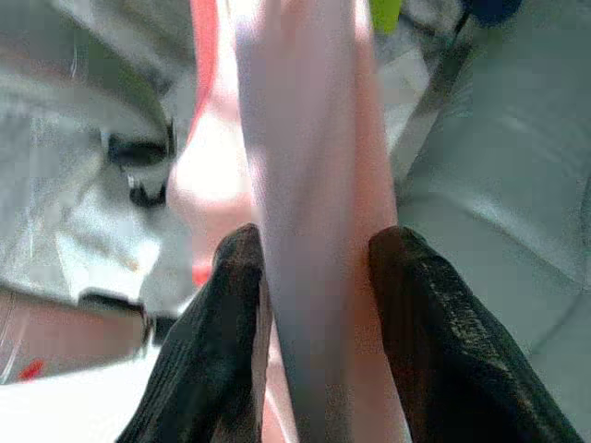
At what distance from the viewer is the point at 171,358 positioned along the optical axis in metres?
0.061

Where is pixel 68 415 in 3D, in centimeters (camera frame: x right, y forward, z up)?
(-39.9, 65.1, -34.6)

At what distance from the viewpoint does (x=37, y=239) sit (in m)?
0.793

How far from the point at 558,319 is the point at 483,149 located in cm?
23.1

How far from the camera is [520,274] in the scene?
0.454 metres

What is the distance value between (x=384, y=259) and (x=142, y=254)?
783 millimetres

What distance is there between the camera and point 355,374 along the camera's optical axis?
81 millimetres

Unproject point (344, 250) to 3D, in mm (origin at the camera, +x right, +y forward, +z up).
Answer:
(11, 87, -8)

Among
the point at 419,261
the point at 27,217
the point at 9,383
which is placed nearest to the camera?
the point at 419,261

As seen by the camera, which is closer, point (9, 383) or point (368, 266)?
point (368, 266)

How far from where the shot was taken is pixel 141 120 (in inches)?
17.87

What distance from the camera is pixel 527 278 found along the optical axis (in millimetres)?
455

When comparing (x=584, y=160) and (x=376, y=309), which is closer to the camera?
(x=376, y=309)

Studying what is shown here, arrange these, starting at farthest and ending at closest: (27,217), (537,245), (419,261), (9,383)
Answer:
(27,217) → (537,245) → (9,383) → (419,261)

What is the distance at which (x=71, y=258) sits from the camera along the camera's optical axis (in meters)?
0.783

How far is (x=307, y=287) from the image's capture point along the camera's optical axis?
8.1 centimetres

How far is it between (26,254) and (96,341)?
1.768ft

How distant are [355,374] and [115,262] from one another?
80.3 centimetres

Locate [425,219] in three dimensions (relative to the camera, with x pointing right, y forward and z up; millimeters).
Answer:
(165, 475, -1)

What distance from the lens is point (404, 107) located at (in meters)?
0.898

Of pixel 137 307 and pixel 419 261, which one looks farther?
pixel 137 307

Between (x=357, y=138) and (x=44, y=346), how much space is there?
361mm

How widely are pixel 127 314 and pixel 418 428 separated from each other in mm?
462
